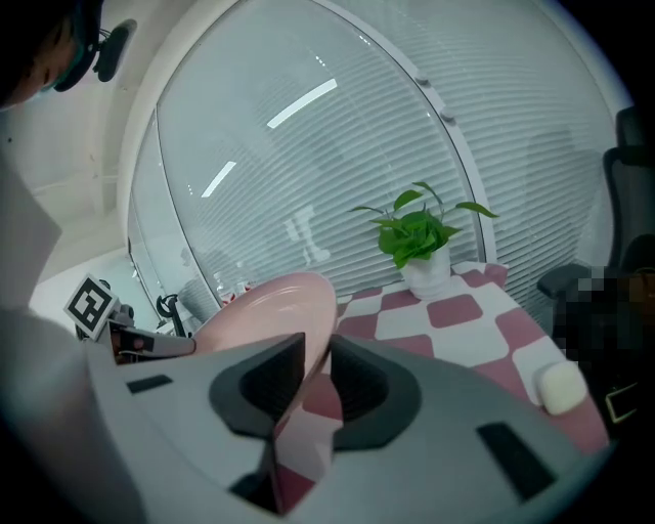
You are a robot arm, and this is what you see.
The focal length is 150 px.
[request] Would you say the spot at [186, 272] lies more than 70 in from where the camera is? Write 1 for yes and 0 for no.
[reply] 0
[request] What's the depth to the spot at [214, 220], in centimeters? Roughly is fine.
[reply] Roughly 55 cm from the viewpoint.
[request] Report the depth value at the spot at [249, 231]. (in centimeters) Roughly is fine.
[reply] It's roughly 51 cm from the lens.
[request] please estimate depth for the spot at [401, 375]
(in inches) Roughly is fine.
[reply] I'd estimate 2 in.
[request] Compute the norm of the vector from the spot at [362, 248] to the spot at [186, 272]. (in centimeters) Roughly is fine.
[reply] Around 103 cm.
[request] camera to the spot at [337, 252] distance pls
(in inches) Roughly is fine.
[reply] Its depth is about 17 in.
